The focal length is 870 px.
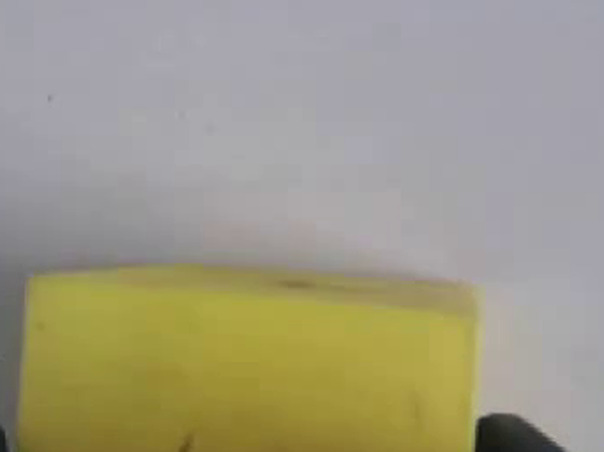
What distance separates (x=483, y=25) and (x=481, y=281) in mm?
46

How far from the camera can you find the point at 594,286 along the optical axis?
6.18 inches

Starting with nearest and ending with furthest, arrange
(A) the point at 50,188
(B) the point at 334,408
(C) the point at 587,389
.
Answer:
(B) the point at 334,408 → (C) the point at 587,389 → (A) the point at 50,188

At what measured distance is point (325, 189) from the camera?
0.166 metres

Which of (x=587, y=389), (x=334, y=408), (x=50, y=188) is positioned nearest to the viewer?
(x=334, y=408)

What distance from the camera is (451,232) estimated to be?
0.162 metres

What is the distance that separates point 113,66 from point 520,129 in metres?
0.080

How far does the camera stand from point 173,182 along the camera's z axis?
0.172m

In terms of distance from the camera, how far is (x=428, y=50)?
16.2 centimetres

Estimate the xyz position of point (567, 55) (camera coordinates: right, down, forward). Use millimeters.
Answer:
(46, -30, 158)

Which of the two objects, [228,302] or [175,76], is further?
[175,76]

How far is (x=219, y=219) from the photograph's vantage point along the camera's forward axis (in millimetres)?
171

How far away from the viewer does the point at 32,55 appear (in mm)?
179

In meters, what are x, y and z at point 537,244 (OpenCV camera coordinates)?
(0.041, 0.003, 0.159)

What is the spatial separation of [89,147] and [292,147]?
0.140 feet

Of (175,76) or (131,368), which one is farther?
(175,76)

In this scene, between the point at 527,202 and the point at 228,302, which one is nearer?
the point at 228,302

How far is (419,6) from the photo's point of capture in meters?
0.163

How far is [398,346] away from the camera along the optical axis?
10.4 cm

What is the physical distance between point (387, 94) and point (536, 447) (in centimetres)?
7.7

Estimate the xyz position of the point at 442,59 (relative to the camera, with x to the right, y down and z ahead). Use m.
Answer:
(0.025, -0.030, 0.162)

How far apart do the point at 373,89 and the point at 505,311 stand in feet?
0.155

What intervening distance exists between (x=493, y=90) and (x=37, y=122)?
9.1 centimetres
